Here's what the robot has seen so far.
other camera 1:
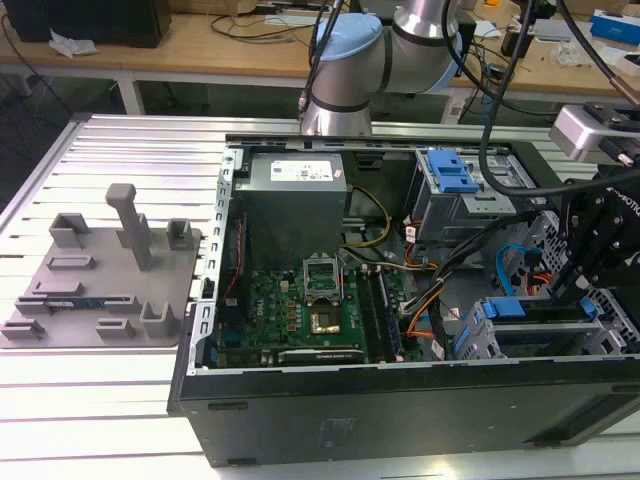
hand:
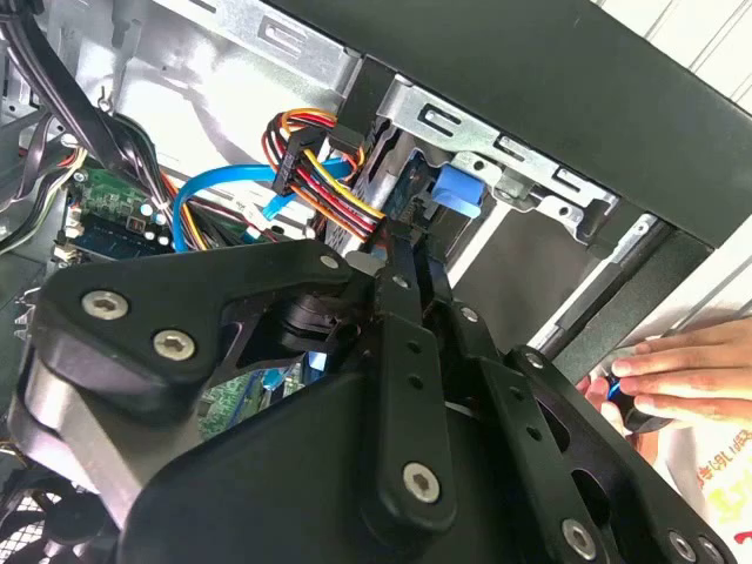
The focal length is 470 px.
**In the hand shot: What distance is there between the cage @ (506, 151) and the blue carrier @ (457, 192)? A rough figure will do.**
approx. 22 mm

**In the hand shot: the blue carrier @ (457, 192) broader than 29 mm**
nope

